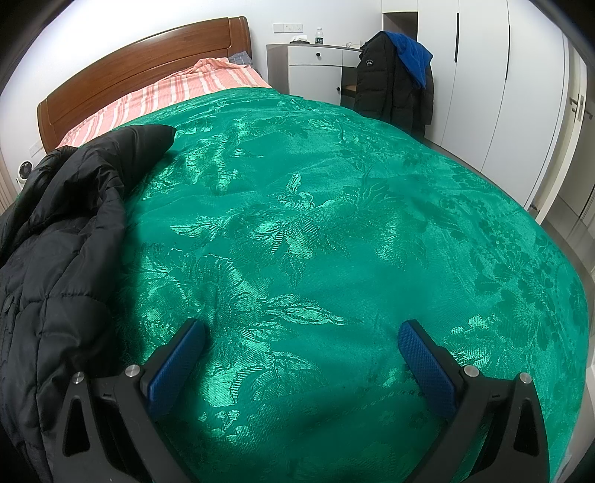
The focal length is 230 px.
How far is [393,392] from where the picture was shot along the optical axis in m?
0.08

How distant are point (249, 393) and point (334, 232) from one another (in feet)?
0.33

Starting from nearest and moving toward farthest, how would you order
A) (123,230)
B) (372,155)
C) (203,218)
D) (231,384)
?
(231,384), (123,230), (203,218), (372,155)

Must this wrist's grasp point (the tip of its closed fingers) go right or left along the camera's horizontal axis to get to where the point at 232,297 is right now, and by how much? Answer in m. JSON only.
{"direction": "left", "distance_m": 0.035}

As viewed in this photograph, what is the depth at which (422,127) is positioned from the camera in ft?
4.56

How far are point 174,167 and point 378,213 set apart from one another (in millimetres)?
220

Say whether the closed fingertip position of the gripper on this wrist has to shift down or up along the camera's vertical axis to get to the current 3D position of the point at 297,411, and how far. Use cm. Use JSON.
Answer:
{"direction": "down", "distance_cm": 2.5}

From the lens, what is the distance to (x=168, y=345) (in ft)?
0.24

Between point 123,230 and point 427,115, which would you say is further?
point 427,115

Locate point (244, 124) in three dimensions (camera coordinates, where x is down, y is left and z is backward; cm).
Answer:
(-17.8, 7.5, -27.1)

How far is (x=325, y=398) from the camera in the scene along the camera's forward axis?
0.08 metres

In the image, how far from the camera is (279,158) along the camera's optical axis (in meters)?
0.21

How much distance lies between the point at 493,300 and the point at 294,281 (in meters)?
0.12

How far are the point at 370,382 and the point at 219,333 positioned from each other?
0.07 meters

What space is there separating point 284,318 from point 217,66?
173.1cm

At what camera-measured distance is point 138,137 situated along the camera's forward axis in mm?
180

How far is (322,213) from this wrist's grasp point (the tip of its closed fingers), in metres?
0.07

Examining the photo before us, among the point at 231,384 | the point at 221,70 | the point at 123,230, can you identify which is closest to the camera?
the point at 231,384

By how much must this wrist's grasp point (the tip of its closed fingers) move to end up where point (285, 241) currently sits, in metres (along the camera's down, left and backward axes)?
(-0.045, 0.010, -0.007)

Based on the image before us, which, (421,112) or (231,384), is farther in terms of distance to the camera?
(421,112)

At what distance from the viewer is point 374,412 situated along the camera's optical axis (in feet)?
0.24

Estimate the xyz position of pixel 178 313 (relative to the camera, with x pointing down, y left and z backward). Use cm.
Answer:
(2.9, 6.1, -10.3)

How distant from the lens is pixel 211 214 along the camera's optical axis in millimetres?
156

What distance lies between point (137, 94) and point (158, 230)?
62.53 inches

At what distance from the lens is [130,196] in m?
0.19

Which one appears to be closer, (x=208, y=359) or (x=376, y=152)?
(x=208, y=359)

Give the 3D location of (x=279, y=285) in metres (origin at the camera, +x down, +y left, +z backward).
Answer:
(0.015, 0.011, -0.116)
